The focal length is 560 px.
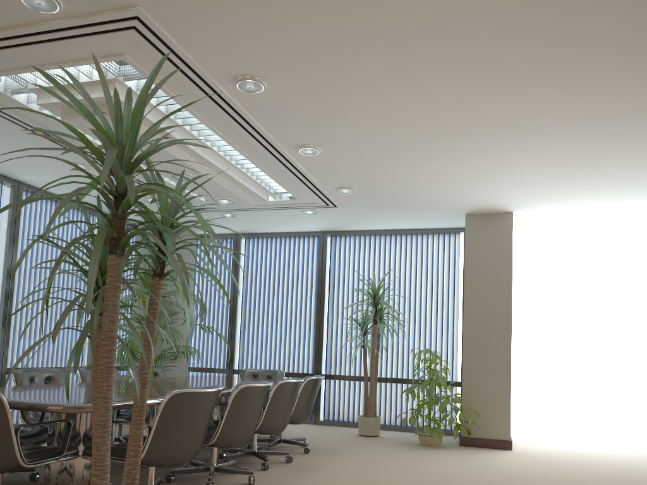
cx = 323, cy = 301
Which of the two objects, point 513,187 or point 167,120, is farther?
point 513,187

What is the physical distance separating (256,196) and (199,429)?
11.4 feet

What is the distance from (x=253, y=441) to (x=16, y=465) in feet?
8.22

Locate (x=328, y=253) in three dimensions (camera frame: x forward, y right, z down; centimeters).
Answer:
(892, 8, -77)

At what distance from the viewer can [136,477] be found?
6.09 feet

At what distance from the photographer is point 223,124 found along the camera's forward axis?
4.77 metres

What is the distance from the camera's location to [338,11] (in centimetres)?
313

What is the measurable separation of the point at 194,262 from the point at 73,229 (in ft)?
7.00

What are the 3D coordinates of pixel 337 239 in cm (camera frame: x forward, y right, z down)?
(894, 22, -100)

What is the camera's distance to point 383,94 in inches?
162

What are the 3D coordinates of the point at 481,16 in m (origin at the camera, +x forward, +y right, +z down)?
(3.11, 0.88, -1.60)

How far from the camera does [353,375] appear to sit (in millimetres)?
8616

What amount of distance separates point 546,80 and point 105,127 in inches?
125

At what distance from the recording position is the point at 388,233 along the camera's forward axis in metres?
8.57

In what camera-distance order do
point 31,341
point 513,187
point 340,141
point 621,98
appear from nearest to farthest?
point 621,98 < point 340,141 < point 513,187 < point 31,341

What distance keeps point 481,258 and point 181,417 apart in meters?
4.88

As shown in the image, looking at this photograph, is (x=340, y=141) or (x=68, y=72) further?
(x=340, y=141)

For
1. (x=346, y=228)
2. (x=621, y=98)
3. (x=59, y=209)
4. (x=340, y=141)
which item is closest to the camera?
(x=59, y=209)

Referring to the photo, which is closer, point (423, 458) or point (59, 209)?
point (59, 209)

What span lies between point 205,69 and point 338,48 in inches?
38.3

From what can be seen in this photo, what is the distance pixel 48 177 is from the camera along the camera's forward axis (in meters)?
6.54

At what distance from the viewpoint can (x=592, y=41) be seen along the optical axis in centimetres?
332

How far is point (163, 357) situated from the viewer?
338 inches
